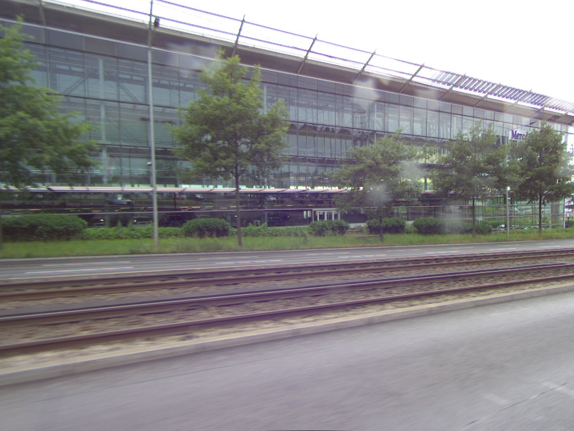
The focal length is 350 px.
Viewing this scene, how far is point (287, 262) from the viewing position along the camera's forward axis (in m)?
12.3

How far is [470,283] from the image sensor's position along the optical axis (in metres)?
7.79

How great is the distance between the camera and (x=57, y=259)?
1604cm

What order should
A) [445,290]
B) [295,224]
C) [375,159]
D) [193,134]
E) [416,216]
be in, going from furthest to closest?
[416,216] > [295,224] > [375,159] > [193,134] > [445,290]

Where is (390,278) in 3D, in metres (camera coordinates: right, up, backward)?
(2.58, -1.51, -8.63)

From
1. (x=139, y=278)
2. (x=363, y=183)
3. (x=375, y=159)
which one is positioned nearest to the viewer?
(x=139, y=278)

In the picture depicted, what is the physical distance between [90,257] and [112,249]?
1.99m

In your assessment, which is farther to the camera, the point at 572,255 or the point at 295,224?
the point at 295,224

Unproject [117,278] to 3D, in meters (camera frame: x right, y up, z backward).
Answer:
(-4.26, -1.53, -9.21)

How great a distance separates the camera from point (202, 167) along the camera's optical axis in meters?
20.2

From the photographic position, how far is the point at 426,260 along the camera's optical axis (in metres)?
12.0

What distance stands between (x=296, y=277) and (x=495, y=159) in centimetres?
3012

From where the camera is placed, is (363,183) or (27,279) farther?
(363,183)

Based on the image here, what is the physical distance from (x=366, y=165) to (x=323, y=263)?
16.8 m

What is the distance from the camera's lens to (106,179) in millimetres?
31927

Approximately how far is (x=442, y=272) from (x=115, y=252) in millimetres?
16236

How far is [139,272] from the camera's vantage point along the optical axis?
10.3 m

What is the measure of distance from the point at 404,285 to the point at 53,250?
1723 cm

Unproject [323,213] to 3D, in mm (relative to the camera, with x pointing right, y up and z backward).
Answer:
(4393, 243, -41695)

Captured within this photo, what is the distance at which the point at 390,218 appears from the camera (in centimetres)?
3643

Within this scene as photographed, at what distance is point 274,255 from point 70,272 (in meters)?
8.23

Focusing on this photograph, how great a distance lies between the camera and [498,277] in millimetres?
9636

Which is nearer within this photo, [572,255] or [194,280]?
[194,280]
